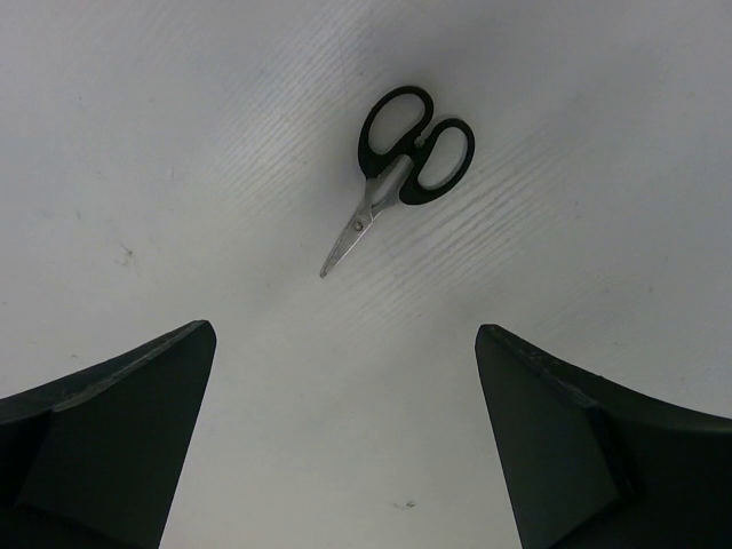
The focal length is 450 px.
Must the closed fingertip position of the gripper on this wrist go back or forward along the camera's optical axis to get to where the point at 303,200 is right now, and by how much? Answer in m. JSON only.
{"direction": "forward", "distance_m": 0.102}

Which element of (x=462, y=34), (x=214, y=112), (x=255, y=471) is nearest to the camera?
(x=462, y=34)

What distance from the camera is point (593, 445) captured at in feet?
0.248

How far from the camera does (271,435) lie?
327 millimetres

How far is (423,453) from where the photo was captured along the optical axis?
32.6cm

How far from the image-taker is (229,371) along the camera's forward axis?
0.997 feet

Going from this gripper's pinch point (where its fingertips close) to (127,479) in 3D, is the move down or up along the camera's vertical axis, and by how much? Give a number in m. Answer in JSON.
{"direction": "down", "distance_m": 0.026}

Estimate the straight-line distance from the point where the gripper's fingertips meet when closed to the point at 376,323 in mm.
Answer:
134

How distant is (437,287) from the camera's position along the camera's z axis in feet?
0.885

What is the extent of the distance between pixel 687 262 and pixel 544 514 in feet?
0.745

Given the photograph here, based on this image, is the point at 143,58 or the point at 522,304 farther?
the point at 522,304

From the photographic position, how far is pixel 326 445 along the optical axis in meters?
0.328

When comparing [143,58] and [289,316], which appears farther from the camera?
[289,316]

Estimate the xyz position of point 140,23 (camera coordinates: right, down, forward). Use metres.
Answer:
(-0.109, -0.127, 0.218)

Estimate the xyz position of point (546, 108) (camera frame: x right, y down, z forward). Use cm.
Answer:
(9.3, -8.8, 22.5)

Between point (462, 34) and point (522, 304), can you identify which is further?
point (522, 304)

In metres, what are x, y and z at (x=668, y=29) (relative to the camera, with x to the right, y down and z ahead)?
(0.144, -0.119, 0.208)

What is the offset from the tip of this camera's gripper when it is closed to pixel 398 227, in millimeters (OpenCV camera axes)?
(26, -48, 106)

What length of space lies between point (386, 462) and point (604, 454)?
0.925 feet

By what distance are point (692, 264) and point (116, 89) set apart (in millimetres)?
333

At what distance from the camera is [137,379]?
0.099m

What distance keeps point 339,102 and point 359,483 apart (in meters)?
0.272

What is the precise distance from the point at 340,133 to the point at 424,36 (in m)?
0.062

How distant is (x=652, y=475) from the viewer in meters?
0.061

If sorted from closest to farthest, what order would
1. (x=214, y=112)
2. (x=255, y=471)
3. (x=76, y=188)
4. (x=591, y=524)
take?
(x=591, y=524), (x=214, y=112), (x=76, y=188), (x=255, y=471)

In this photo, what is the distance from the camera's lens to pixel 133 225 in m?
0.263

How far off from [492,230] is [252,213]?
0.137 metres
